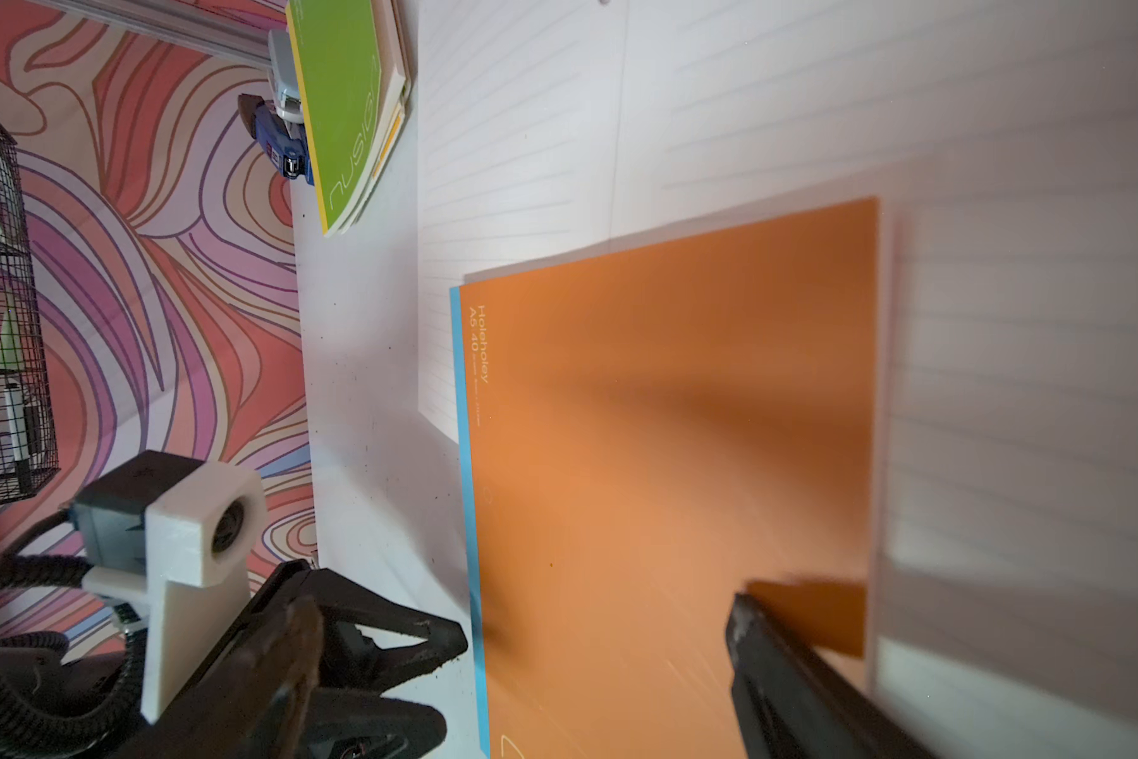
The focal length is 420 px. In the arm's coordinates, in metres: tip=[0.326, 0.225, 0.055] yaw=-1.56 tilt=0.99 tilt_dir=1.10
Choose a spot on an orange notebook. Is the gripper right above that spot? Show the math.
Orange notebook: at (665, 460)
Where the gripper would land: (653, 566)
Offset right in the image ≈ 0.004 m
Offset up in the image ≈ 0.029 m
Image right, in the arm's axes = (cos(yaw), sin(yaw)) = (cos(-1.56), sin(-1.56)) = (0.011, -1.000)
Image up, in the arm's axes = (-sin(yaw), cos(yaw)) = (1.000, 0.011)
Move = offset right × image right + offset up × image up = 0.004 × (0.011, -1.000) + 0.029 × (1.000, 0.011) = (0.029, -0.004) m
Goal = tip + move = (0.326, 0.225) + (0.029, -0.004) = (0.355, 0.221) m
Length of the move = √(0.029² + (-0.004)²) = 0.029 m
Lined up (within 0.02 m)? 0.029 ≥ 0.02, so no
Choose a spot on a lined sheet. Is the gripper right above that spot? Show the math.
Lined sheet: at (534, 131)
Where the gripper would land: (653, 566)
Offset right in the image ≈ -0.050 m
Offset up in the image ≈ 0.128 m
Image right, in the arm's axes = (cos(yaw), sin(yaw)) = (cos(-1.56), sin(-1.56)) = (0.011, -1.000)
Image up, in the arm's axes = (-sin(yaw), cos(yaw)) = (1.000, 0.011)
Move = offset right × image right + offset up × image up = -0.050 × (0.011, -1.000) + 0.128 × (1.000, 0.011) = (0.127, 0.051) m
Goal = tip + move = (0.326, 0.225) + (0.127, 0.051) = (0.453, 0.276) m
Length of the move = √(0.127² + 0.051²) = 0.137 m
Lined up (within 0.02 m)? 0.137 ≥ 0.02, so no
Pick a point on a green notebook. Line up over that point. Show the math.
Green notebook: at (342, 111)
Where the gripper would land: (653, 566)
Offset right in the image ≈ -0.253 m
Offset up in the image ≈ 0.211 m
Image right, in the arm's axes = (cos(yaw), sin(yaw)) = (cos(-1.56), sin(-1.56)) = (0.011, -1.000)
Image up, in the arm's axes = (-sin(yaw), cos(yaw)) = (1.000, 0.011)
Move = offset right × image right + offset up × image up = -0.253 × (0.011, -1.000) + 0.211 × (1.000, 0.011) = (0.208, 0.255) m
Goal = tip + move = (0.326, 0.225) + (0.208, 0.255) = (0.534, 0.480) m
Length of the move = √(0.208² + 0.255²) = 0.329 m
Lined up to begin with (within 0.02 m)? 0.329 ≥ 0.02, so no
